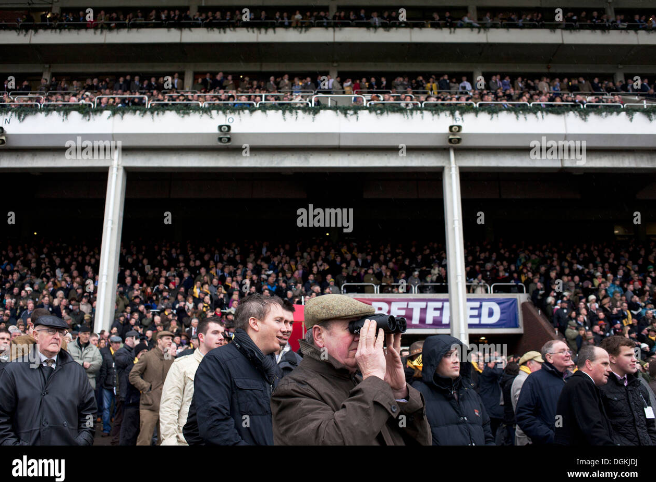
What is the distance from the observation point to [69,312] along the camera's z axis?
564 inches

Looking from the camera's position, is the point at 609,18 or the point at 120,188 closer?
the point at 120,188

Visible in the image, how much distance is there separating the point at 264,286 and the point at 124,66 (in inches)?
540

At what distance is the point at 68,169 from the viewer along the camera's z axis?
52.5 ft

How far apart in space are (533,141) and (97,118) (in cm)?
1283

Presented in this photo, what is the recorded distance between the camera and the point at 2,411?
3322 millimetres

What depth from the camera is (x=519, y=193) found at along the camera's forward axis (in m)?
20.7

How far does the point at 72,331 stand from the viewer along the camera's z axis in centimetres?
1358

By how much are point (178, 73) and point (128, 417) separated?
19.3 metres

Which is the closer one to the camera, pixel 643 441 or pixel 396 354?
pixel 396 354

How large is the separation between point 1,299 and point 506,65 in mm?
21338

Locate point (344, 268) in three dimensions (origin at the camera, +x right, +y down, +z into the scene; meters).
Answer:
(0.57, 0.91, 17.56)

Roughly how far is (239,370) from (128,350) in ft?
19.6

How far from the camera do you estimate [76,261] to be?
18.4 metres

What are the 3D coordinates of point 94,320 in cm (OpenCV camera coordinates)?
(-647, 220, 1448)

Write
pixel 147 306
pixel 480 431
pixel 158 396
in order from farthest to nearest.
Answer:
pixel 147 306, pixel 158 396, pixel 480 431

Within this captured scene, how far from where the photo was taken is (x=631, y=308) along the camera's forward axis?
48.5 ft

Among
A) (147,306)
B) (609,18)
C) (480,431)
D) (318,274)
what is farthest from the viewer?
(609,18)

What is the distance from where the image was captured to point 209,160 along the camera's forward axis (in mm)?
15816

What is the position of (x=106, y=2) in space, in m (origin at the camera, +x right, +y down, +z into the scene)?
(-10.22, -10.97, 24.10)

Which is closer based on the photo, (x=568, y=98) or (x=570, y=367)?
(x=570, y=367)

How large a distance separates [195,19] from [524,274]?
16.8 metres

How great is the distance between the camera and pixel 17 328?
11172 millimetres
